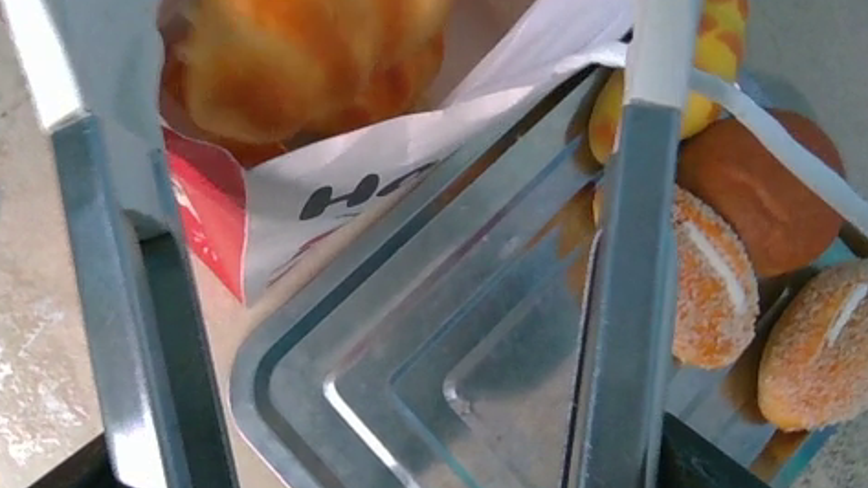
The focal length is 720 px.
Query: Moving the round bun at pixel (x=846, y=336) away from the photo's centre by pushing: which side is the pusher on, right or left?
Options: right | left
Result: left
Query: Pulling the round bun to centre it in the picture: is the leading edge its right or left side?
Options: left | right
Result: left
